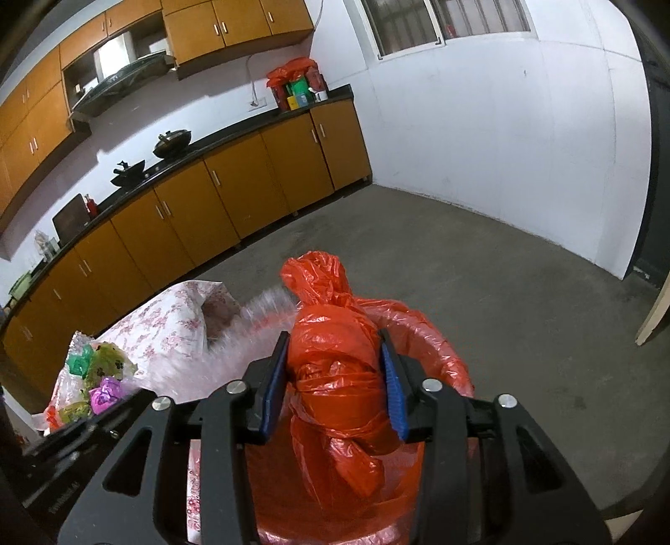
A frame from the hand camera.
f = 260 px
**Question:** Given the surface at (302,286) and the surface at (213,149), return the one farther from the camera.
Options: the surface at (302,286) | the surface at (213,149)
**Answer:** the surface at (213,149)

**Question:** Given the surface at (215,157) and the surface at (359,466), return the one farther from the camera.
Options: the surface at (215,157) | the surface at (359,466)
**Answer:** the surface at (215,157)

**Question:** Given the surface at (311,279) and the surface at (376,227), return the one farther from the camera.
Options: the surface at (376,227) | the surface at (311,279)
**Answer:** the surface at (376,227)

